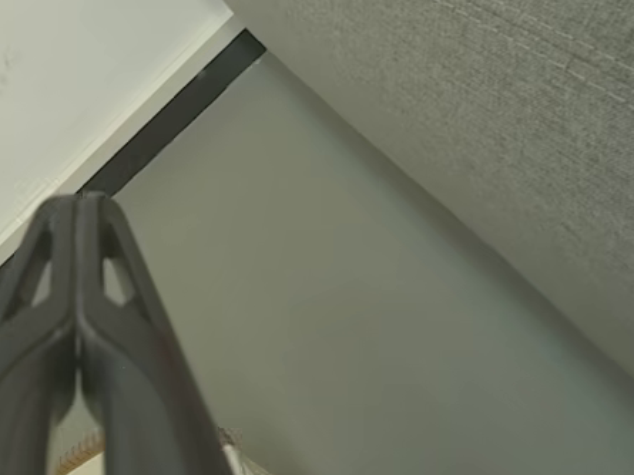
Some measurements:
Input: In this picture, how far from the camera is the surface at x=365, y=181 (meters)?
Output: 0.633
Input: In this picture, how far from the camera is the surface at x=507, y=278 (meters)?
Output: 0.541
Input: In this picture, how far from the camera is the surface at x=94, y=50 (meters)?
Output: 0.653
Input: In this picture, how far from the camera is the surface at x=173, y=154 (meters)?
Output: 0.769
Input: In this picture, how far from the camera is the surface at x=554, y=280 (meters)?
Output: 0.303
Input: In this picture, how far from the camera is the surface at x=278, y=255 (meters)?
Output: 0.647
